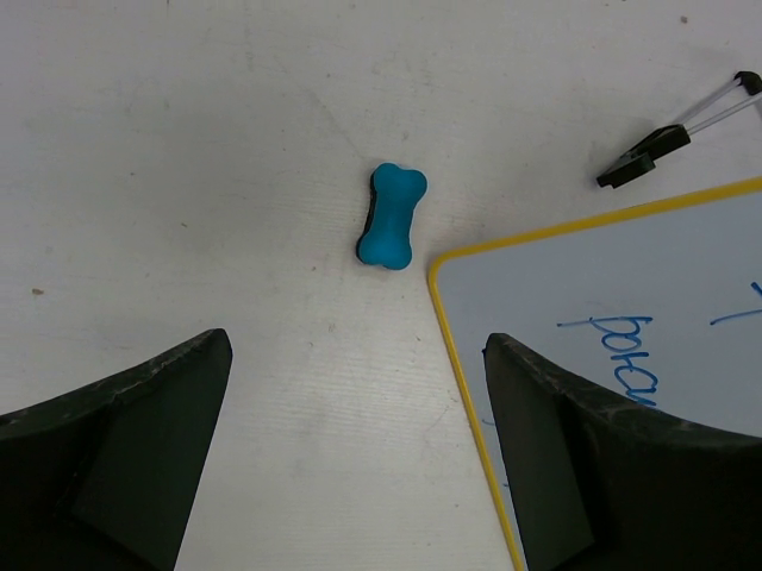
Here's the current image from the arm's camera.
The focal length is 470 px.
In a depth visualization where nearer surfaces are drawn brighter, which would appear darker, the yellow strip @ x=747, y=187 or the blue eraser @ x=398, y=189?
the blue eraser
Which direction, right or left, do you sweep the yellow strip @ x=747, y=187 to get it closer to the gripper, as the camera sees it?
left
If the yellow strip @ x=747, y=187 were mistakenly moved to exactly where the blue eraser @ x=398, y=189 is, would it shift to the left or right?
left
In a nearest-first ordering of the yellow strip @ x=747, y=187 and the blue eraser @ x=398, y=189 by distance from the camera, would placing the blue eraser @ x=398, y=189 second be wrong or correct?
correct
